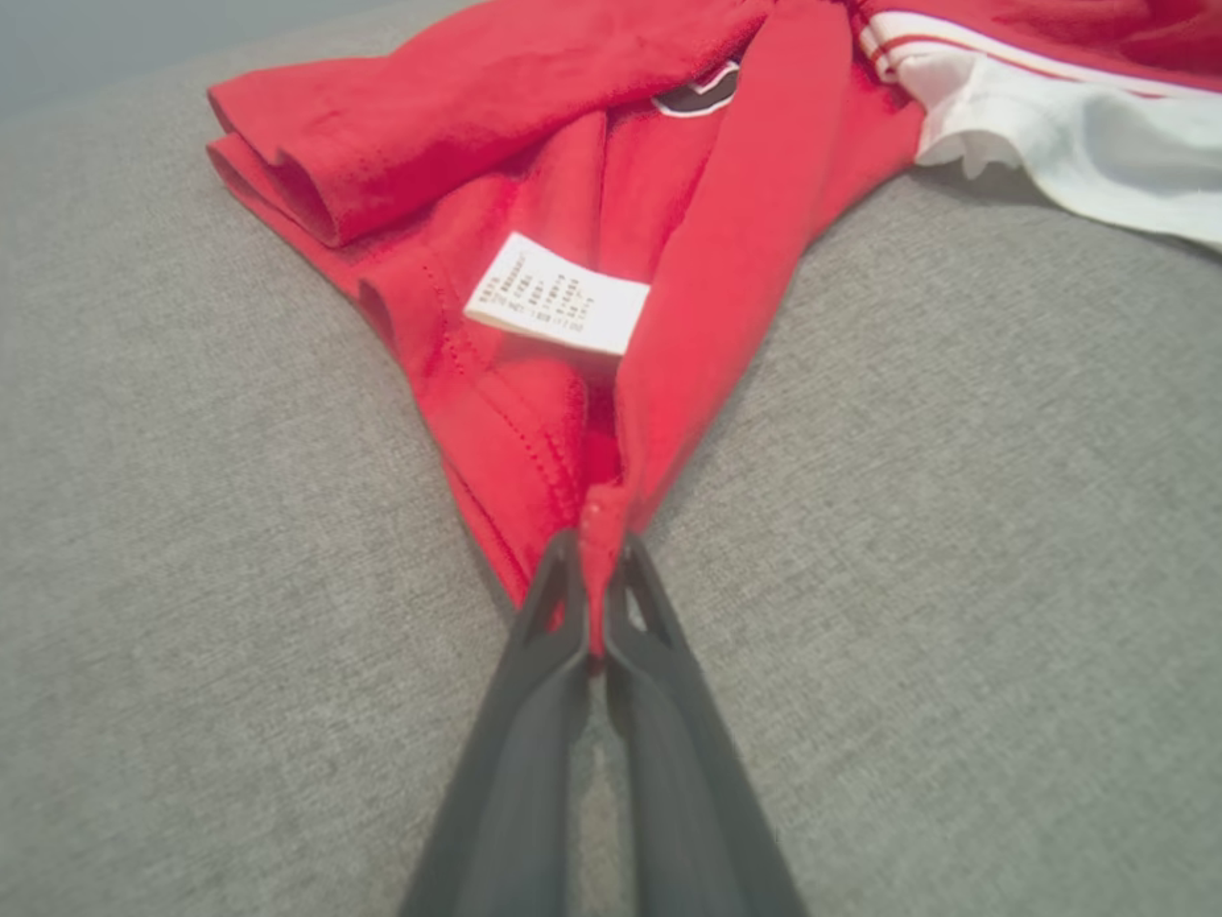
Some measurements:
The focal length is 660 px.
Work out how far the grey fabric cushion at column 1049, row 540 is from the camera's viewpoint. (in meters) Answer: About 0.134 m.
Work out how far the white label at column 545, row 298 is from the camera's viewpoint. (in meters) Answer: About 0.127 m.
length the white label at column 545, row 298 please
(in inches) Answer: About 1.2 in.
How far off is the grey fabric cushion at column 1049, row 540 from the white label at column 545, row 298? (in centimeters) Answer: About 11.5 cm.
